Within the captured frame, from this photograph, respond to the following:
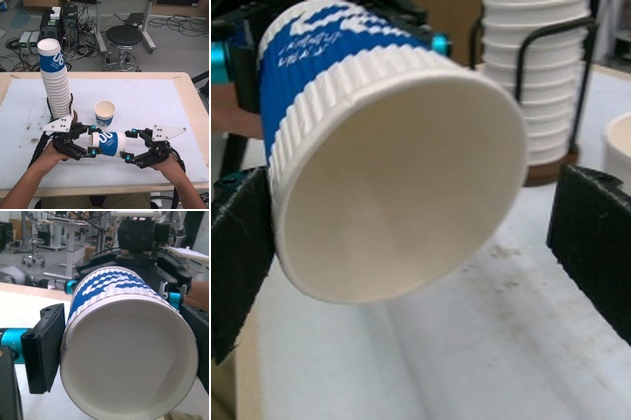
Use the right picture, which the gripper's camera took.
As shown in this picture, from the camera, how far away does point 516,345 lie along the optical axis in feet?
0.71

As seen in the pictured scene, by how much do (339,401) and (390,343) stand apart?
0.04 m

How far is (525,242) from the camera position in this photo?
0.29 m

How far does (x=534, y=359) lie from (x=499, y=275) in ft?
0.21

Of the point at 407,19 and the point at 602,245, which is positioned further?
the point at 407,19

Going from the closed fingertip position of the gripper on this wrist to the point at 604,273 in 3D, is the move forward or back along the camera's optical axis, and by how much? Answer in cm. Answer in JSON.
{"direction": "back", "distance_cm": 1.9}

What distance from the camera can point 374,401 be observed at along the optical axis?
7.63 inches

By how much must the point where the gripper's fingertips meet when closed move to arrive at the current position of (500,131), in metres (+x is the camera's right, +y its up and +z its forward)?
(0.027, 0.033, 0.009)

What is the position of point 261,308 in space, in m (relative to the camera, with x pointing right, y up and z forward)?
(-0.109, -0.067, 0.248)

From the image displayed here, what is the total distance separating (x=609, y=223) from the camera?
0.09 m

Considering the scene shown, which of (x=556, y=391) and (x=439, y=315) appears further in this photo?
(x=439, y=315)

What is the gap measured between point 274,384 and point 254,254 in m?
0.15

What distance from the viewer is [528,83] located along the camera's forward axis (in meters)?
0.31

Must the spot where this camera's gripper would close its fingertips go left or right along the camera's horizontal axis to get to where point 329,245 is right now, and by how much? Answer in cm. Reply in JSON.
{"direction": "left", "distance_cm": 2.7}

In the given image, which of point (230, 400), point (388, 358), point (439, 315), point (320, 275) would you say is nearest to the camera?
point (320, 275)

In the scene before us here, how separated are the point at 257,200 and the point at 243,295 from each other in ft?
0.08

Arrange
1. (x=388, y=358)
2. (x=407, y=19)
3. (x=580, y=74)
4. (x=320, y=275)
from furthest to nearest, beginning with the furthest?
(x=580, y=74) > (x=388, y=358) > (x=407, y=19) > (x=320, y=275)

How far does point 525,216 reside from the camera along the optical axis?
311 millimetres

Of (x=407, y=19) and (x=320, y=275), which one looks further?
(x=407, y=19)

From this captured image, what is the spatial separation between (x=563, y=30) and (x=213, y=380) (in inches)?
15.36

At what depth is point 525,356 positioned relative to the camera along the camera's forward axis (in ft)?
0.69

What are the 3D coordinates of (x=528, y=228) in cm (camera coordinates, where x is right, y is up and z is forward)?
(8.1, -1.4, 29.9)

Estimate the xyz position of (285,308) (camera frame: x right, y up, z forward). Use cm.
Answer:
(-9.1, -6.6, 24.7)

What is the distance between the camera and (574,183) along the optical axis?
0.11 meters

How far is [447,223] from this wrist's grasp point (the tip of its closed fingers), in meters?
0.03

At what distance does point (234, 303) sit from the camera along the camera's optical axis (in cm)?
7.9

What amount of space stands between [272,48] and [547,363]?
198mm
